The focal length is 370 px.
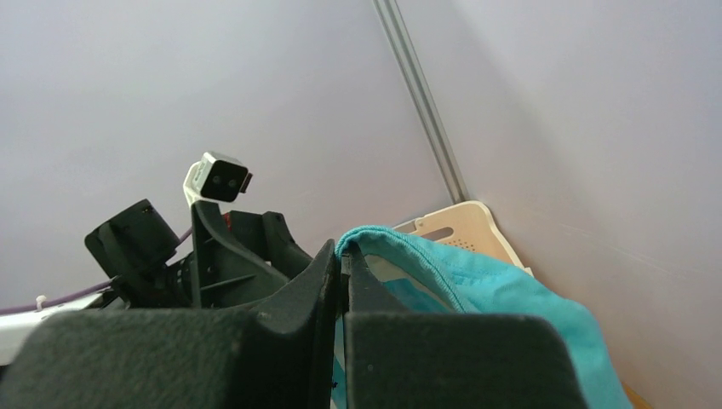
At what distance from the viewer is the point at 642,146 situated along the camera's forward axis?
0.948 ft

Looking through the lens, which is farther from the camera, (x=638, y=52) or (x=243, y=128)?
(x=243, y=128)

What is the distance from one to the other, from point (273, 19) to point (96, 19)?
0.307 meters

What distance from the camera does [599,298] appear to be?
0.455m

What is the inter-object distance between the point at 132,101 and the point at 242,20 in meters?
0.255

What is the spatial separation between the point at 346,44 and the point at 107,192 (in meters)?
0.548

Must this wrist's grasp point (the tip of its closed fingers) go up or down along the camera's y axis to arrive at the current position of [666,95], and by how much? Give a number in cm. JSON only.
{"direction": "up", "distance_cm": 9.4}

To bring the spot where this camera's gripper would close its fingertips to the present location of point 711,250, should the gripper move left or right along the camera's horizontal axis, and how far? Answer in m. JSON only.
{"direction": "right", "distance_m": 0.272}

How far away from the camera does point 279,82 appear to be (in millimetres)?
698

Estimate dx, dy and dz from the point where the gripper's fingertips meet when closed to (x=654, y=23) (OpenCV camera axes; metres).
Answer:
(0.200, -0.137, 0.088)

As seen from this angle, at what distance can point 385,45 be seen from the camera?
0.704 m

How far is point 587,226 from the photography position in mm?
411

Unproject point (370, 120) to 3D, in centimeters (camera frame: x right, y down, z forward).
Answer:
(2.7, -16.4, 73.6)

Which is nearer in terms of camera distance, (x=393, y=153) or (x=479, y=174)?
(x=479, y=174)

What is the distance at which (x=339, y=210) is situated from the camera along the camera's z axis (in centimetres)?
77.3

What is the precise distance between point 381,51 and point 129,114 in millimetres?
492

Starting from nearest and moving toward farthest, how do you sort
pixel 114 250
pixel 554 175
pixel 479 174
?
pixel 114 250 → pixel 554 175 → pixel 479 174

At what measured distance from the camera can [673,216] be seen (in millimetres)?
291

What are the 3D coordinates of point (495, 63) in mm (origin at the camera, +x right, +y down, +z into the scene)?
(169, -169, 443)

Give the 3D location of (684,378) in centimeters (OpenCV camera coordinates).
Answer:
(33.2, 17.9, 36.8)

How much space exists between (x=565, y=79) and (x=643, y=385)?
390 mm

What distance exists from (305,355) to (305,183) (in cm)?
71.0

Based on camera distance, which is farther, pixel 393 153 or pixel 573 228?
pixel 393 153

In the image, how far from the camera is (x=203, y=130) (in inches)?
27.71

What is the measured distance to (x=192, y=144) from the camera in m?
0.707

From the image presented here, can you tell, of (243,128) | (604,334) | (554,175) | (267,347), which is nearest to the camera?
(267,347)

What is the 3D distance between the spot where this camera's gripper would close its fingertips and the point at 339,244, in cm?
1.5
